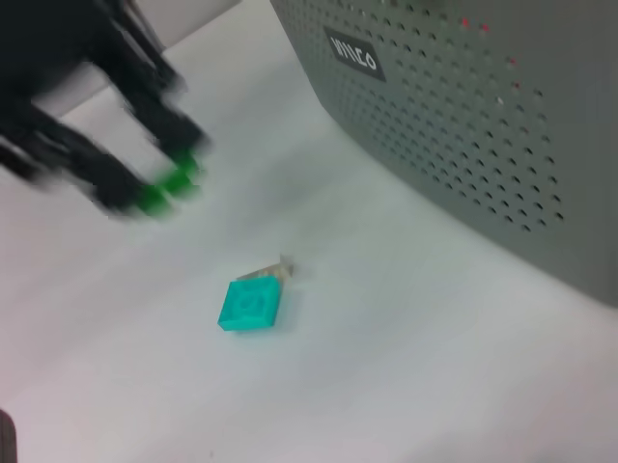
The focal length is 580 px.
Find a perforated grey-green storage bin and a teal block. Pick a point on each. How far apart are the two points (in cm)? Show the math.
Perforated grey-green storage bin: pixel (481, 98), depth ≈ 22.7 cm
Teal block: pixel (252, 299), depth ≈ 34.6 cm
Difference across the image ≈ 13.6 cm
Depth difference = 34.6 − 22.7 = 11.9 cm
Total distance = √(difference across the image² + depth difference²) = √(13.6² + 11.9²) = 18.1 cm
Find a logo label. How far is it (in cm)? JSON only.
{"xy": [357, 53], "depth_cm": 29.8}
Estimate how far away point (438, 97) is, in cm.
25.5
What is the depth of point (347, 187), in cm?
39.9
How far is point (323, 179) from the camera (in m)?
0.41
